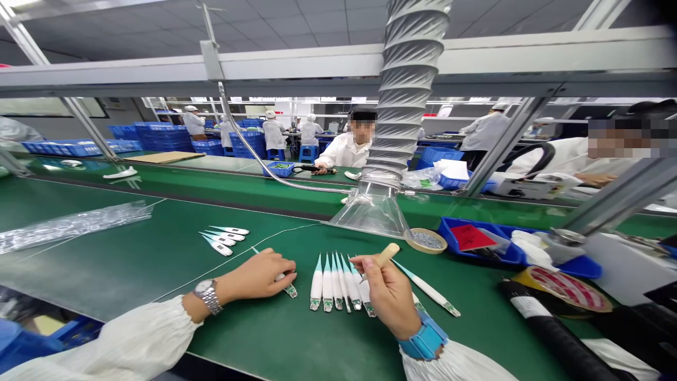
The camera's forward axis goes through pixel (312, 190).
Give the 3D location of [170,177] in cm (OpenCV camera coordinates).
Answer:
(-75.5, -9.5, 87.8)

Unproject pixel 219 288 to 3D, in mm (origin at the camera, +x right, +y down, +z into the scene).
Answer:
(-132, 185, 235)

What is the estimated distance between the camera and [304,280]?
0.31 m

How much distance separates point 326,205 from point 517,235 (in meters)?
0.45

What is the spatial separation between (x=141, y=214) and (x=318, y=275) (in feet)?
1.90

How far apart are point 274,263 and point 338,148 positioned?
1031mm

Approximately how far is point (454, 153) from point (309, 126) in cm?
276.8

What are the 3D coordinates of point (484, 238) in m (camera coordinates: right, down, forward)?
(0.367, 0.134, 0.351)

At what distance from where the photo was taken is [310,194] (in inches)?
26.00

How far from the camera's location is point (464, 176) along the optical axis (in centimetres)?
85.0

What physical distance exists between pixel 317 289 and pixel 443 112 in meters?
5.00

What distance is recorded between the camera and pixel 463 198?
28.56 inches

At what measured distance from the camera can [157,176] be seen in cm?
90.0

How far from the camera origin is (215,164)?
1.10 meters

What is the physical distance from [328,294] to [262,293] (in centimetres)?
11.1

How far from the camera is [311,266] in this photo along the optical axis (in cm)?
34.0

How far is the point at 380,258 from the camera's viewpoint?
22.0 cm

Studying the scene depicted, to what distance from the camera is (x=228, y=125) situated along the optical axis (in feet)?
12.17
